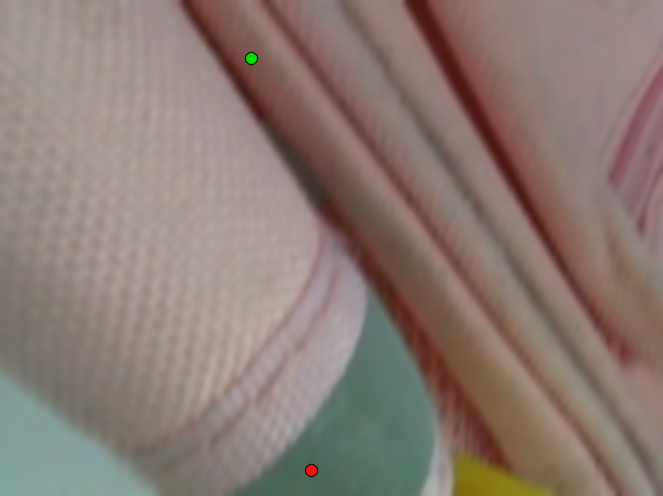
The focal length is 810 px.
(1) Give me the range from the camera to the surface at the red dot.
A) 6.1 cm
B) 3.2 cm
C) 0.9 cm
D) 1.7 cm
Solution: A) 6.1 cm
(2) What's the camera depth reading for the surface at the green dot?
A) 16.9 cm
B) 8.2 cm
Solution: B) 8.2 cm
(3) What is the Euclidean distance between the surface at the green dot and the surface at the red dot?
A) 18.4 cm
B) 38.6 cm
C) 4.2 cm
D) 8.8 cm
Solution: C) 4.2 cm
